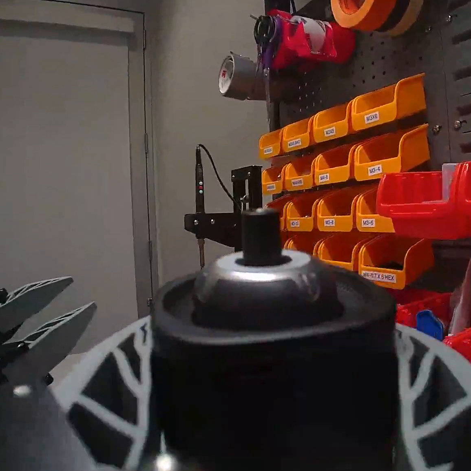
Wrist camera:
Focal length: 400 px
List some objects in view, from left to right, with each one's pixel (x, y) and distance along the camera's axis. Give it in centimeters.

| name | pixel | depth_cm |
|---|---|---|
| orange plastic bin | [332, 123] | 69.4 |
| orange plastic bin | [333, 211] | 68.8 |
| orange plastic bin | [335, 165] | 68.2 |
| orange plastic bin | [341, 250] | 67.2 |
| orange plastic bin | [367, 218] | 57.2 |
| orange plastic bin | [395, 262] | 59.3 |
| orange plastic bin | [405, 98] | 53.6 |
| red plastic bin | [408, 304] | 46.8 |
| red plastic bin | [415, 206] | 39.8 |

